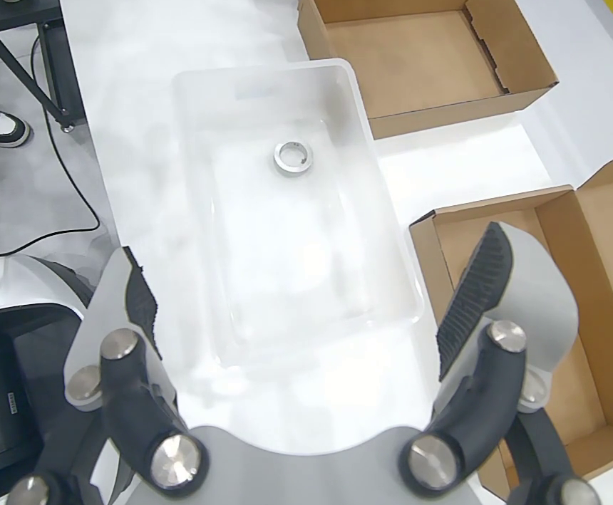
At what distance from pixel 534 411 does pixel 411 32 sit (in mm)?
575

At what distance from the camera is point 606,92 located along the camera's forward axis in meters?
1.223

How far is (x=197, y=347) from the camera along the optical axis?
1.278 ft

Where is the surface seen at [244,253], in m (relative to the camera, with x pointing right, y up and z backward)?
(-0.074, -0.005, -0.410)

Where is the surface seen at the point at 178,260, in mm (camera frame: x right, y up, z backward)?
(-146, -11, -399)

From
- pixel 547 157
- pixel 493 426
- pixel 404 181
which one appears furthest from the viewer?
pixel 547 157

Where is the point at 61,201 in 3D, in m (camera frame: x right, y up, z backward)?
(-0.732, 0.144, -1.021)

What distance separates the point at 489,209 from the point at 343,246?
0.193 metres

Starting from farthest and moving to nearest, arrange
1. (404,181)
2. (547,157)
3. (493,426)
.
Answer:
(547,157) > (404,181) > (493,426)

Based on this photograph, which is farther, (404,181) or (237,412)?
(404,181)

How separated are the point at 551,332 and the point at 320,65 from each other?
14.39 inches

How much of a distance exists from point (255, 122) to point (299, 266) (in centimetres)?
19.3

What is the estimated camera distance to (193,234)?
0.405 metres

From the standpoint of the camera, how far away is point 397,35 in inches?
19.22

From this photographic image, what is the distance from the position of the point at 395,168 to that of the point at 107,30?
0.427 meters

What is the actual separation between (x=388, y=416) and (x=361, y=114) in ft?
1.113

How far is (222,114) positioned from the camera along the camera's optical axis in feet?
1.349

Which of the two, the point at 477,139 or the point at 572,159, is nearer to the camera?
the point at 477,139

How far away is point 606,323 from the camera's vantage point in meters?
0.416

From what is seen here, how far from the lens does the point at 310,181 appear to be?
0.433 metres

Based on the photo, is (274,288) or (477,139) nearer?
(274,288)

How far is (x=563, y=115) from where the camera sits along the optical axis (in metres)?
1.176

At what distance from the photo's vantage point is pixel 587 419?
43.7cm
